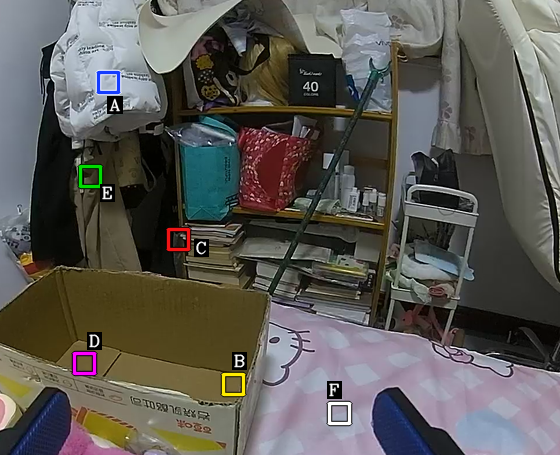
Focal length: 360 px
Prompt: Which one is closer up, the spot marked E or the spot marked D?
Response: The spot marked D

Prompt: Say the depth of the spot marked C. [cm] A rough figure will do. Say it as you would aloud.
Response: One hundred twenty-two centimetres

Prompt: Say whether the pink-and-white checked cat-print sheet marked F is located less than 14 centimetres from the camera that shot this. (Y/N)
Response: N

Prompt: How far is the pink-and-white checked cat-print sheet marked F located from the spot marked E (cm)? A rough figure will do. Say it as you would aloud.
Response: One hundred six centimetres

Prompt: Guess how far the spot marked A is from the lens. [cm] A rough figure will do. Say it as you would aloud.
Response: Seventy-nine centimetres

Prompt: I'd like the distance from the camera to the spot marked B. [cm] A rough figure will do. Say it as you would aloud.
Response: Thirty-five centimetres

